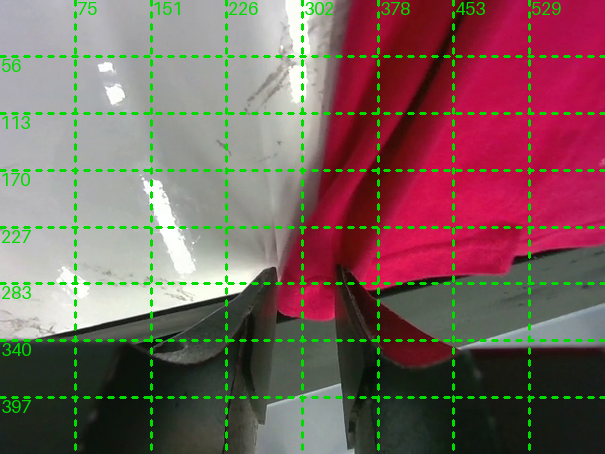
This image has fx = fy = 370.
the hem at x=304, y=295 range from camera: 160 millimeters.
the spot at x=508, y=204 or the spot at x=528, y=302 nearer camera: The spot at x=508, y=204.
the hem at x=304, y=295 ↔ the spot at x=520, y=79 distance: 112 millimeters.
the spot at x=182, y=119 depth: 99 millimeters.
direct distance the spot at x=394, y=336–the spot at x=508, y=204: 111 millimeters.
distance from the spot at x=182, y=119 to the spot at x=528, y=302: 286 millimeters.
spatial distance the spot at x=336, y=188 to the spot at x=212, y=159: 43 millimeters.
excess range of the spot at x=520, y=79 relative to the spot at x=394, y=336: 39 millimeters.
